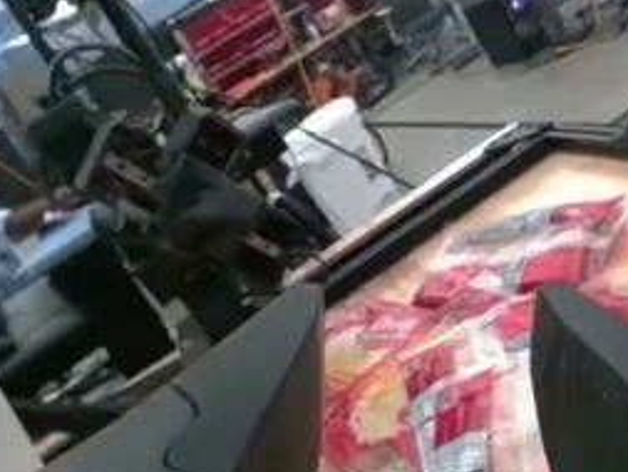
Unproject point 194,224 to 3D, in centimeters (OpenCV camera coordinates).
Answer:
(-8.7, -0.9, 59.8)

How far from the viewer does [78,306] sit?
1218 mm

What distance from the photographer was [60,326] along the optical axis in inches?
46.57

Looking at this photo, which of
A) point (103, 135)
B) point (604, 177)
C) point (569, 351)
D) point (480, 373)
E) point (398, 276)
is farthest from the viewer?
point (398, 276)

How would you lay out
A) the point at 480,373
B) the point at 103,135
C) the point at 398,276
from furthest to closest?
the point at 398,276 > the point at 103,135 > the point at 480,373

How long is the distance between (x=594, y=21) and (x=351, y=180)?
8.269 ft

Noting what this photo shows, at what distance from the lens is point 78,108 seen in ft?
2.138

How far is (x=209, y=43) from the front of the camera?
4787 mm

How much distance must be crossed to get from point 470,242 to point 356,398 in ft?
0.650

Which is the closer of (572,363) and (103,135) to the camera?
(572,363)

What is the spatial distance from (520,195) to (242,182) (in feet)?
0.992

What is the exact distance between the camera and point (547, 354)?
95mm

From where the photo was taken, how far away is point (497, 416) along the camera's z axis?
0.413m

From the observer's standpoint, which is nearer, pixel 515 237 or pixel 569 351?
pixel 569 351

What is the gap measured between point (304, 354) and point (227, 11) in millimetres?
4891

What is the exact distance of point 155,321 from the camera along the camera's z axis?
48.02 inches

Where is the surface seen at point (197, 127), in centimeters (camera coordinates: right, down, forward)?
(-9.1, -8.6, 63.8)

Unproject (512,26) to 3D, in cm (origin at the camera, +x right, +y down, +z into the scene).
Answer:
(116.0, -122.3, 454.6)

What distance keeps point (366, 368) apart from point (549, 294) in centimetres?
48.0

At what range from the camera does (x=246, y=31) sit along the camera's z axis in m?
4.792

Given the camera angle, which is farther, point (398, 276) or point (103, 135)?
point (398, 276)

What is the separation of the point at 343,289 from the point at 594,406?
2.605 feet

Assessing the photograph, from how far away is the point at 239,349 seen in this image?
8.4 centimetres
